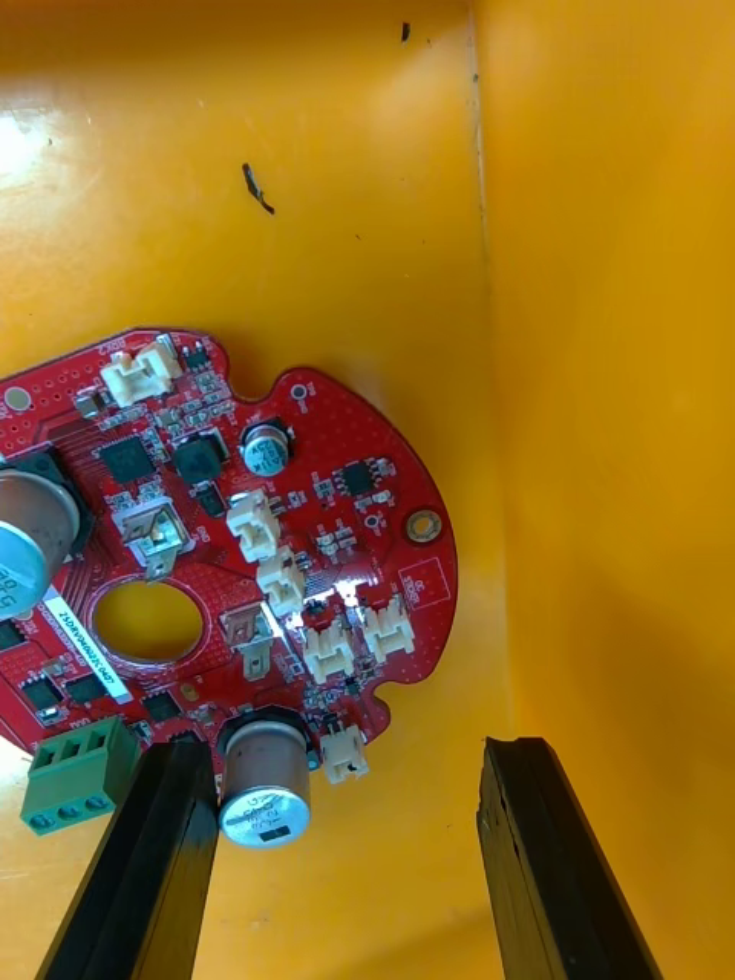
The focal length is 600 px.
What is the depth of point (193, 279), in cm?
9.2
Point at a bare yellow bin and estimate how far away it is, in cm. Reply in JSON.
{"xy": [539, 256], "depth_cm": 9.0}
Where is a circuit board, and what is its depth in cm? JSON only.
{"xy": [305, 542], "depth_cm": 9.9}
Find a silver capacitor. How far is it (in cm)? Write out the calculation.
Position in the image: (37, 525)
Endpoints: (39, 476), (39, 601)
Apparent span = 601 - 476 = 125 px
Physical span: about 1.8 cm
Distance from the camera = focal length * physical span / apparent span = 600 * 1.8 / 125 = 8.6 cm
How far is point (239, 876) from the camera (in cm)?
14.3
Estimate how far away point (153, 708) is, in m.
0.110
